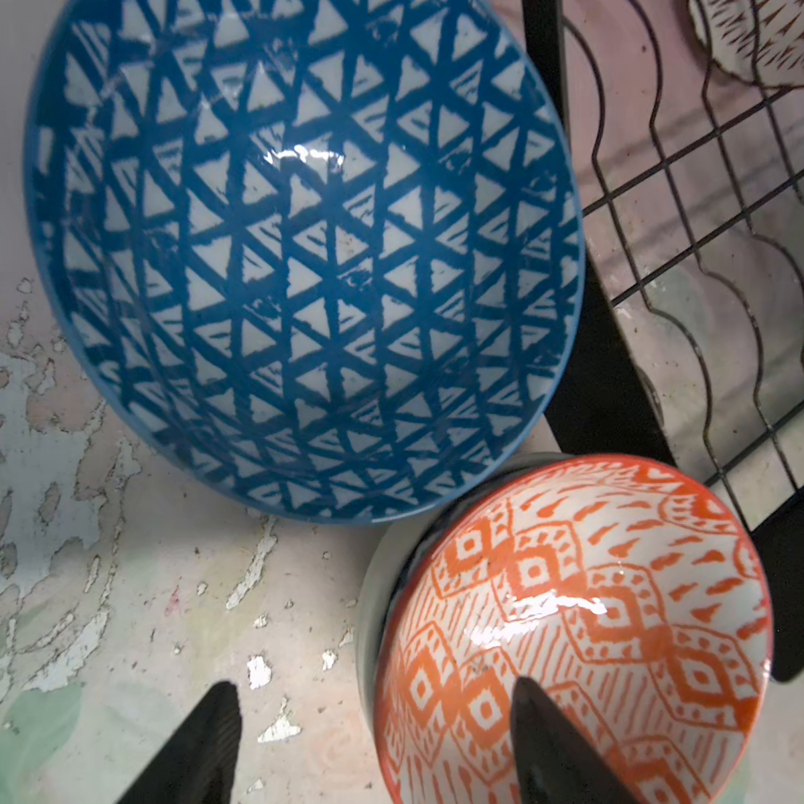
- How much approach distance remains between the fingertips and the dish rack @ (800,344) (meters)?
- 0.169 meters.
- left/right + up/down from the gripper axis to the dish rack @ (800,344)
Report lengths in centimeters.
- The gripper should go 23.0 centimeters right and 2.3 centimeters up.
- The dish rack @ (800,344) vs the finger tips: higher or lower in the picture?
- The dish rack @ (800,344) is higher in the picture.
